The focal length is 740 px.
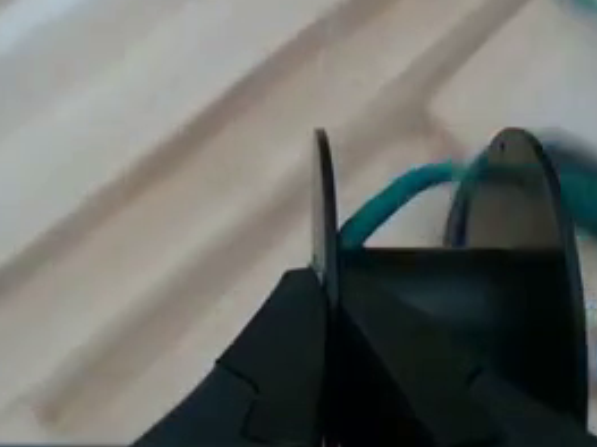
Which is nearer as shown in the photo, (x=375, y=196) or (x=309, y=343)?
(x=309, y=343)

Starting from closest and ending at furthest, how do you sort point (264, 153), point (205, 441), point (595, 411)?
point (205, 441)
point (595, 411)
point (264, 153)

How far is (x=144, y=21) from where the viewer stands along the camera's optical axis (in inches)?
12.54

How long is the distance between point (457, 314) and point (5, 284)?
198 millimetres

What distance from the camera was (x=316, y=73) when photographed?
0.31 meters

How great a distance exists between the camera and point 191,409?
0.214ft

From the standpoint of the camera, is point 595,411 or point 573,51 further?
point 573,51

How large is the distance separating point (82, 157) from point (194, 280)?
71 mm

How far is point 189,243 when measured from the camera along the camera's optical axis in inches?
10.67

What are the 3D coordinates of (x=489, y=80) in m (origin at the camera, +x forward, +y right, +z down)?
(0.304, 0.077, -0.059)

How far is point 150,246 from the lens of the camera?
0.887ft

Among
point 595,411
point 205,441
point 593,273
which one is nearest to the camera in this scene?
point 205,441

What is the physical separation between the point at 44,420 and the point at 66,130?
4.55 inches

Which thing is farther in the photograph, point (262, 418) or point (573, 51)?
point (573, 51)

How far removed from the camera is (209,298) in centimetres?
26.2

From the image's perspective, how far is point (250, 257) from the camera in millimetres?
269

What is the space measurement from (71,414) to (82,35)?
164 mm

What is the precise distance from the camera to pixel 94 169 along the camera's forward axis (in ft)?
0.94

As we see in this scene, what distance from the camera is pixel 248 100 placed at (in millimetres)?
299

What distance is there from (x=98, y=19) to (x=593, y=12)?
215 millimetres

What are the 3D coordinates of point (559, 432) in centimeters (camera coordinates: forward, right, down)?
(6.3, 2.1, 1.7)

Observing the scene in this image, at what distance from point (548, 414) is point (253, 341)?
30mm

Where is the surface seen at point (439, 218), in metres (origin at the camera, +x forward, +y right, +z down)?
(0.275, 0.051, -0.002)
